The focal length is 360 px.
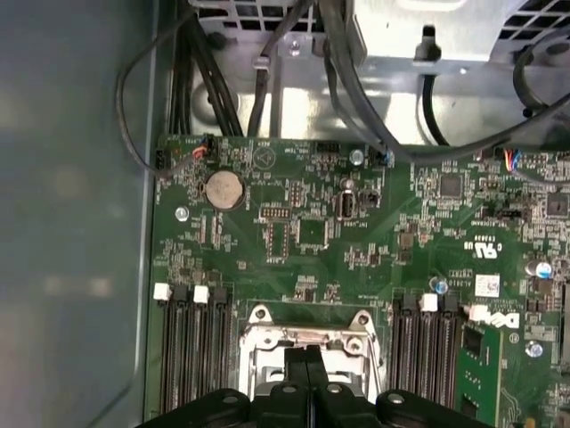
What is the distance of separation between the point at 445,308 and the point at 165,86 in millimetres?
195

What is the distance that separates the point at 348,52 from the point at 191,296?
138mm

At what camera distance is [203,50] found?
20.2 centimetres

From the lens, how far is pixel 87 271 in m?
0.140

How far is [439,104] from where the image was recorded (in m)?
0.205

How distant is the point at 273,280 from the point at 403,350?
79 mm

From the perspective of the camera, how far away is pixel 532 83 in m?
0.205

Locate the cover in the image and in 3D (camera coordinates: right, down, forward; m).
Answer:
(262, 340), at (-0.011, 0.065, 0.187)

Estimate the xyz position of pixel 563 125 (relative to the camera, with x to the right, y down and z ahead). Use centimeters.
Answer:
(16.0, -5.3, 20.0)

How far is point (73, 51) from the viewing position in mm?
124

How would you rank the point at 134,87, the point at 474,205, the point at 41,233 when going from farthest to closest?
the point at 474,205 > the point at 134,87 > the point at 41,233

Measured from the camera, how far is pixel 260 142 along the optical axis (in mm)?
195

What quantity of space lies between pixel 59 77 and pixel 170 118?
0.093m

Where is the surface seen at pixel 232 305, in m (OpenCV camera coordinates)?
(-0.028, 0.048, 0.194)

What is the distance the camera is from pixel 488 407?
0.161 metres

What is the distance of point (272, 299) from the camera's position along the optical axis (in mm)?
193

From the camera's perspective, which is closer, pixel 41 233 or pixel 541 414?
pixel 41 233

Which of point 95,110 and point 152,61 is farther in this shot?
point 152,61
